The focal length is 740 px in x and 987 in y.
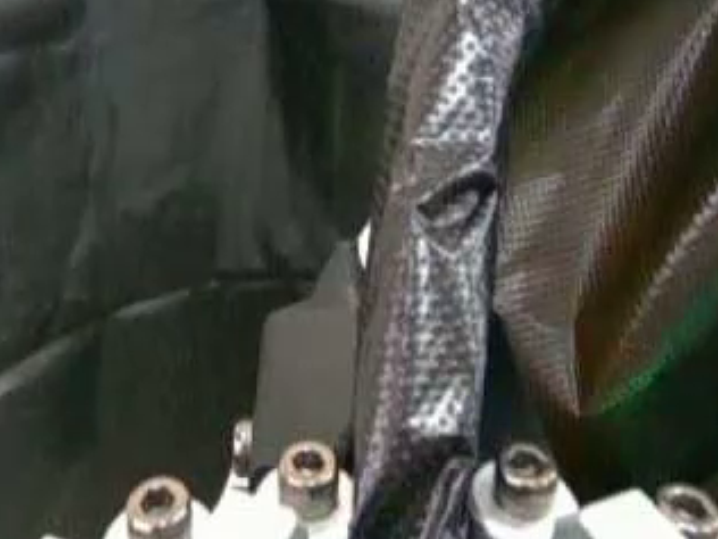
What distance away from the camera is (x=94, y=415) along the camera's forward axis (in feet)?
1.174

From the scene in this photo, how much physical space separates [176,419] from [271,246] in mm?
89

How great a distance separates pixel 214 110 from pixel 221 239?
53 mm

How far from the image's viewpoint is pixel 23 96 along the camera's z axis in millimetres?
301

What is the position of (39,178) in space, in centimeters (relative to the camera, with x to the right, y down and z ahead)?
(-14.0, -3.0, 31.3)

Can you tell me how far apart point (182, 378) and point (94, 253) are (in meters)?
0.079

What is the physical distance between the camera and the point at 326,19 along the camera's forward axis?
378mm

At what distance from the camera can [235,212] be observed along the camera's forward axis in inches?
15.82

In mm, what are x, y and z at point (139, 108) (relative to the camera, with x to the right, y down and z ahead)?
(-107, -59, 352)

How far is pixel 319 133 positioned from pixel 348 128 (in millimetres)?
18

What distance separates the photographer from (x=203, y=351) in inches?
15.91

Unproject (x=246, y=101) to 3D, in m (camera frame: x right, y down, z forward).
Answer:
(-0.061, -0.067, 0.393)

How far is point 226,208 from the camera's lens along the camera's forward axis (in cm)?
39.8

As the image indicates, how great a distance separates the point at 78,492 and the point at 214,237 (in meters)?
0.121

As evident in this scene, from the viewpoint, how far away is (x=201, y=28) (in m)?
0.369

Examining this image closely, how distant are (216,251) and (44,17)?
0.132m

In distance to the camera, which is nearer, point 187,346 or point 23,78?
point 23,78

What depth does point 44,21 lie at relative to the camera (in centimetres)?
30.4

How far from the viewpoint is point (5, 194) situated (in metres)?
0.299
